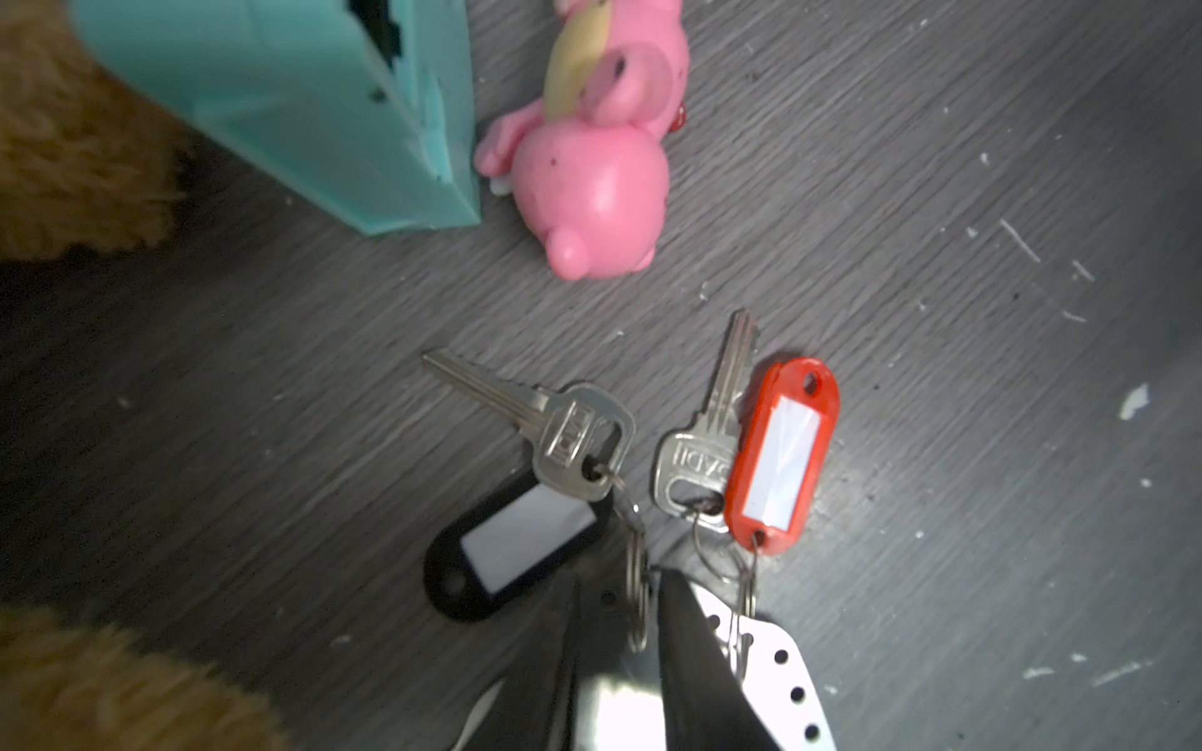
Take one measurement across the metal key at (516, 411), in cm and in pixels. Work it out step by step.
Actual size ≈ 5.0 cm
Edges: (435, 375), (623, 459)
Apparent size = √((623 − 435)² + (459 − 375)²) = 206 px
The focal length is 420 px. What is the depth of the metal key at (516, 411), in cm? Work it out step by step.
Distance from the camera = focal length × actual size ÷ apparent size = 420 × 5.0 ÷ 206 = 10.2 cm
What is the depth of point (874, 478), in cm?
11.5
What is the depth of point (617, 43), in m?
0.078
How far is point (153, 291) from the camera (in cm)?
9.6
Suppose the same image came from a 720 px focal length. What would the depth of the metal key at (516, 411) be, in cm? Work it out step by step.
Distance from the camera = focal length × actual size ÷ apparent size = 720 × 5.0 ÷ 206 = 17.5 cm
